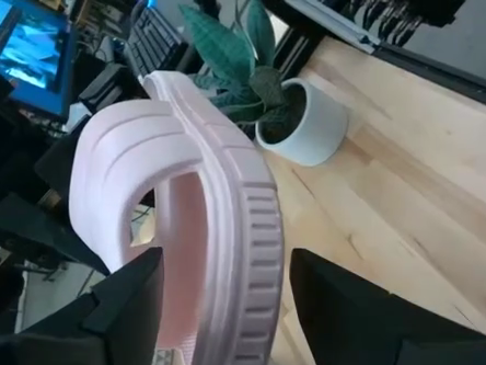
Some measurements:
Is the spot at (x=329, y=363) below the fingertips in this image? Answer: Yes.
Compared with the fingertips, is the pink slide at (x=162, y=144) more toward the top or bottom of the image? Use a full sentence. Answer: The pink slide at (x=162, y=144) is nearer the top of the image than the fingertips.
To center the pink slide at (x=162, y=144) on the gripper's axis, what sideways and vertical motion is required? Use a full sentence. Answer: Lining the jaws up with the pink slide at (x=162, y=144) requires a translation of 0.022 meters to the left and 0.032 meters up.
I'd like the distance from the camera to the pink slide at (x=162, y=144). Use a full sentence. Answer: The z-distance from the camera to the pink slide at (x=162, y=144) is 0.121 meters.
